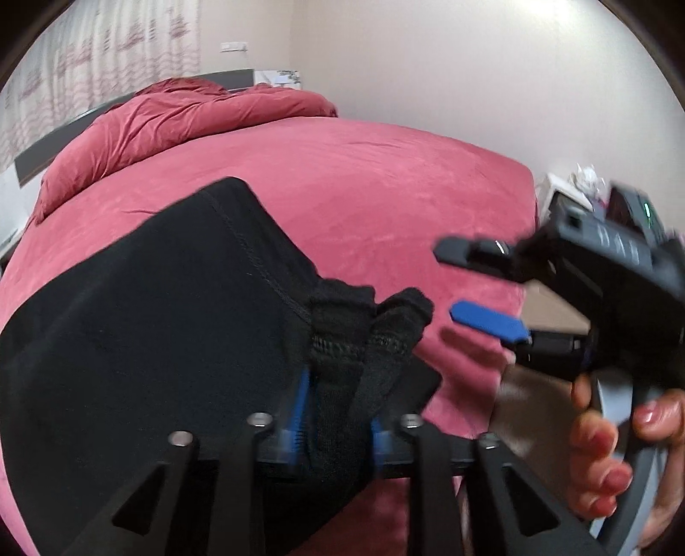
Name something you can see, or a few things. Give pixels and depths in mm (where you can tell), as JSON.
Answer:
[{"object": "crumpled red duvet", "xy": [171, 119], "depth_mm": 748}, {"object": "black pants", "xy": [163, 308]}]

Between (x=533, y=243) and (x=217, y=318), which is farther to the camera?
(x=217, y=318)

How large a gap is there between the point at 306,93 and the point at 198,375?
5.195 ft

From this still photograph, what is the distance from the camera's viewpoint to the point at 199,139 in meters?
0.823

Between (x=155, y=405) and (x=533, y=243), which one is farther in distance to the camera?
(x=155, y=405)

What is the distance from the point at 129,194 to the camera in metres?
0.426

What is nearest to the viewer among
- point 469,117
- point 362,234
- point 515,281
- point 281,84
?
point 515,281

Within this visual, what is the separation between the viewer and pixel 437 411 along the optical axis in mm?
155

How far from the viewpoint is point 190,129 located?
80.9 centimetres

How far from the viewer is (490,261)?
0.116 metres

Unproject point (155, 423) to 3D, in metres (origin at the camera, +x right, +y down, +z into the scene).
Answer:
(-0.096, 0.066, 0.105)

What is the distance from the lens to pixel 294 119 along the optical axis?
105.1cm

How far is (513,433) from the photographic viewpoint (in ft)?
0.444

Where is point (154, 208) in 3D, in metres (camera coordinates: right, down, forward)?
(-0.309, -0.155, 0.351)

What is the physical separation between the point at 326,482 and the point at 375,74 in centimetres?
219.0

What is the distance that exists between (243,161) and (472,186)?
0.497 metres

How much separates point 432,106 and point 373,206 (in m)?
1.630

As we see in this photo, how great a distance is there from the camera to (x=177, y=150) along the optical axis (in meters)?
0.722
